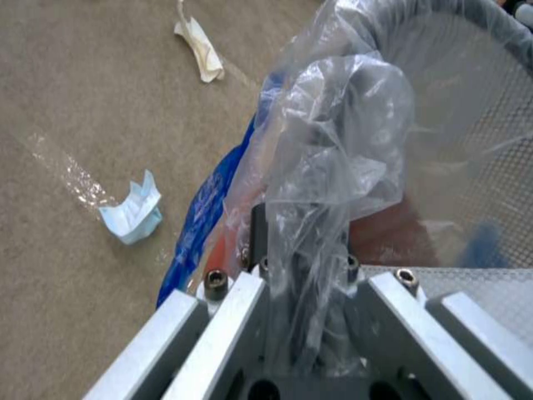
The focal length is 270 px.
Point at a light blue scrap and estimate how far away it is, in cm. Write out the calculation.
Pixel: (134, 211)
Edges: (126, 197), (154, 231)
Apparent size = √((154 - 126)² + (231 - 197)²) = 44 px
Real size ≈ 7.8 cm
Depth = focal length · real size / apparent size = 270 · 7.8 / 44 = 47.9 cm
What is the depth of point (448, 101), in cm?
16.1
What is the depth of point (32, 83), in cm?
57.2
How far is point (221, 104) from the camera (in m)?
0.771
